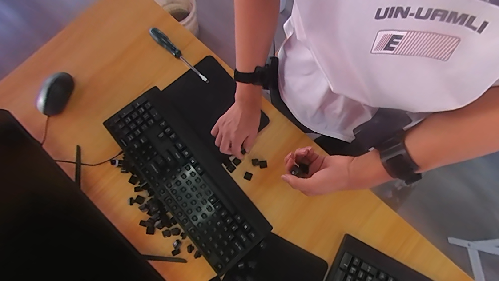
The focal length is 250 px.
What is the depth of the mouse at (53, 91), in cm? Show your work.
Edge pixels: (65, 72), (46, 115)
Real size across the line of sight: about 11.7 cm
Size in the image = sqrt((65 - 46)^2 + (115 - 72)^2) = 47 px
Distance from the camera = focal length * real size / size in the image = 250 * 11.7 / 47 = 62.2 cm
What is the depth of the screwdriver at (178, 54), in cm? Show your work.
Edge pixels: (151, 27), (206, 83)
Real size across the line of sight: about 20.1 cm
Size in the image = sqrt((206 - 151)^2 + (83 - 27)^2) = 78 px
Distance from the camera = focal length * real size / size in the image = 250 * 20.1 / 78 = 64.4 cm
